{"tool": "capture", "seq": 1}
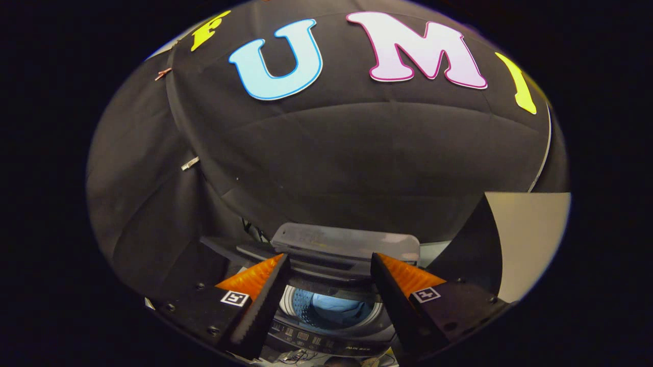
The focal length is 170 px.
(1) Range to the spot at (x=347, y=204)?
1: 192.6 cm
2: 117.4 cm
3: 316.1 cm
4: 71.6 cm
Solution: 4
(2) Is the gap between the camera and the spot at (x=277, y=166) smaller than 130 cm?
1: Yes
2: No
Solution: 1
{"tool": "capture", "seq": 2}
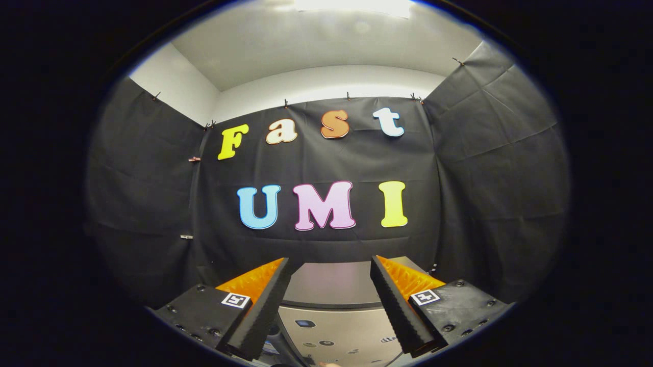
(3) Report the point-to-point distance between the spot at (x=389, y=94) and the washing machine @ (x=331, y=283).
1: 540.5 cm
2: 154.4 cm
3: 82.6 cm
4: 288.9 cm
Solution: 2
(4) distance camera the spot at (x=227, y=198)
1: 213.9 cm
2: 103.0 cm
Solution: 2
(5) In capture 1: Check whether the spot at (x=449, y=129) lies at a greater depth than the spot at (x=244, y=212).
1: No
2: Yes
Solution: 1
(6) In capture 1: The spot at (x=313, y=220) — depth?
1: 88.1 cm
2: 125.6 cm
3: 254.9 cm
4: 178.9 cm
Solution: 1
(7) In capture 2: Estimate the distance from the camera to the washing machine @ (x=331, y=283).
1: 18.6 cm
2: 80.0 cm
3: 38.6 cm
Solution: 3
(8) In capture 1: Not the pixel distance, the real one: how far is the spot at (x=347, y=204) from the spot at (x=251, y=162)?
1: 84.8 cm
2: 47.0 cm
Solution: 2
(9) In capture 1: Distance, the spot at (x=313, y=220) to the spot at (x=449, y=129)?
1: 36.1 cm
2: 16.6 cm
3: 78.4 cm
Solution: 3
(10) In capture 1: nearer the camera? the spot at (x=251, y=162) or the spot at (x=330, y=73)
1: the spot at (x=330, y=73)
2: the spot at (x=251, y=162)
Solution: 1
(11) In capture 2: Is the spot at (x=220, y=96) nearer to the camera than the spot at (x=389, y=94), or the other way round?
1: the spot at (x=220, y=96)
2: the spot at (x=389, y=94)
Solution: 2
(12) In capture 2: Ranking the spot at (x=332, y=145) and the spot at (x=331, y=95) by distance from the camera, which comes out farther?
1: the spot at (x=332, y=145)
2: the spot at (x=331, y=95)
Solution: 2
